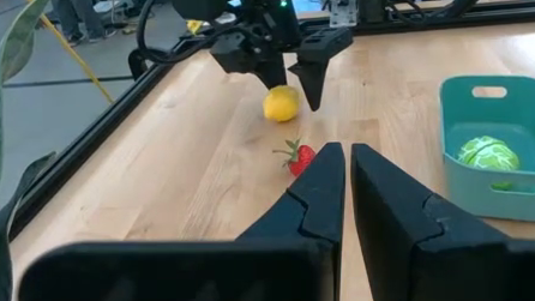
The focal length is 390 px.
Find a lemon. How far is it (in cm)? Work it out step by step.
Position in the image: (282, 100)
Edges: (263, 103), (299, 103)
Apparent size = 299 - 263 = 36 px
Physical size ≈ 4.4 cm
Depth = focal length × physical size / apparent size = 390 × 4.4 / 36 = 47.7 cm
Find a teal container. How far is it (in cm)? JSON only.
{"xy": [520, 116], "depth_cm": 40.1}
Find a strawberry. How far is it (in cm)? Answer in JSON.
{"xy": [301, 152], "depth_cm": 38.0}
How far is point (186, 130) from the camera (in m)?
0.49
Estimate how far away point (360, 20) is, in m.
0.71
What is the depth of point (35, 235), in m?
0.36
